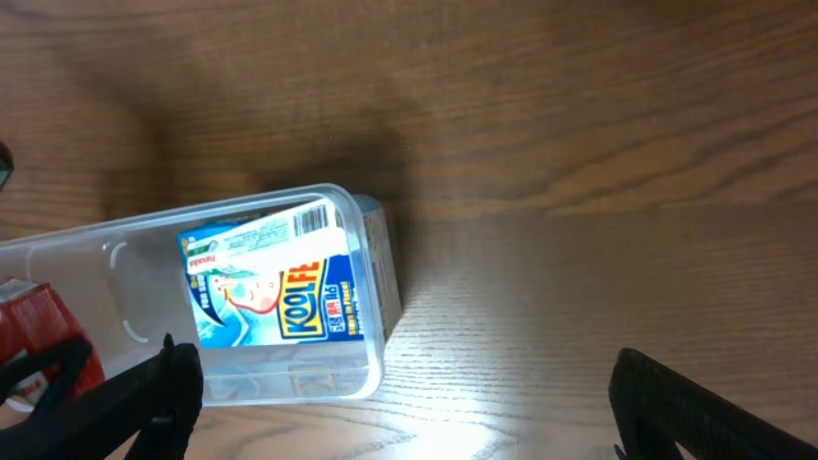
The sideways correction needed to align the end effector with the container @ (111, 267) is 290 mm to the left.
The picture puts the container @ (111, 267) at a depth of 404 mm.
